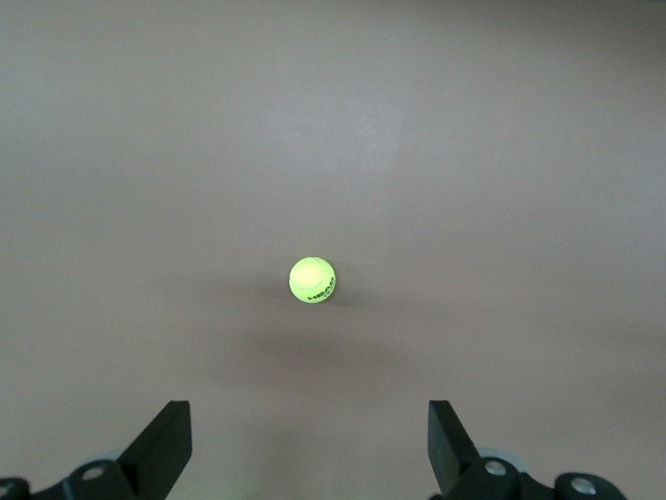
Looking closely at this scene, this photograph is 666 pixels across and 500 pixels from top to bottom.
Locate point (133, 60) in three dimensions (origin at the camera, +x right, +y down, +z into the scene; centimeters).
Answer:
(-29.1, -27.8, 57.5)

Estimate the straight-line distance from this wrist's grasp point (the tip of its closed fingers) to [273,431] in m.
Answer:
0.542

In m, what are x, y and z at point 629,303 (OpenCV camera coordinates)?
(0.441, 0.074, 0.602)

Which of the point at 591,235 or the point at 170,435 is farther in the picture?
the point at 591,235

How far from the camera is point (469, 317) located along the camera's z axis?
61.4cm

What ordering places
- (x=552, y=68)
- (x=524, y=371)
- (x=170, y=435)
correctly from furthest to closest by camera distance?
(x=524, y=371) → (x=552, y=68) → (x=170, y=435)

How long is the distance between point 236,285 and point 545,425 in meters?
0.533

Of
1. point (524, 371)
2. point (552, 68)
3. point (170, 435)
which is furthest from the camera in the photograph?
point (524, 371)

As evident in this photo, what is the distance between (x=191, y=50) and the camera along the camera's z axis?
1.873 feet

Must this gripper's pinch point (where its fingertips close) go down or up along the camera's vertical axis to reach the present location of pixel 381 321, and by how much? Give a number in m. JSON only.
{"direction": "down", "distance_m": 0.040}

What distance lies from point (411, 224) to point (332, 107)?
20.4 centimetres

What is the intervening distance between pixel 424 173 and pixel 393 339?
0.254 metres

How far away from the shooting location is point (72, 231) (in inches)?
24.15

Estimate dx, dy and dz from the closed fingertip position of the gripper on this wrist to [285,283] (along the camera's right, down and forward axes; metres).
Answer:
(-0.067, -0.018, 0.452)

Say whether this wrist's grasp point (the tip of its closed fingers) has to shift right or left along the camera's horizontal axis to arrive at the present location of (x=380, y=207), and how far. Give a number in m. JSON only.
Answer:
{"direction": "right", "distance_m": 0.075}

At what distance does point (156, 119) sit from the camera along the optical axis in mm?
586

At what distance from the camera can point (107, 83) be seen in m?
0.581

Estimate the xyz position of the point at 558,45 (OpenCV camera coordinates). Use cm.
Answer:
(30.9, -29.0, 55.5)

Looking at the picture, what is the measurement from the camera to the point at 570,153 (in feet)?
1.887

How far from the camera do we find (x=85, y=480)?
0.100 m

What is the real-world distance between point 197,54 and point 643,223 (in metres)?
0.692

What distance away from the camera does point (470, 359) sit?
0.622 metres

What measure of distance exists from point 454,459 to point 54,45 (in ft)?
2.396

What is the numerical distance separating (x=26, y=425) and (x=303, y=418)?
0.459 meters

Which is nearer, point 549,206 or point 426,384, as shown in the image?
point 549,206

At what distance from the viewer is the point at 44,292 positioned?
0.628 meters

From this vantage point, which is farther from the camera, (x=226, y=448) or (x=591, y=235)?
(x=226, y=448)
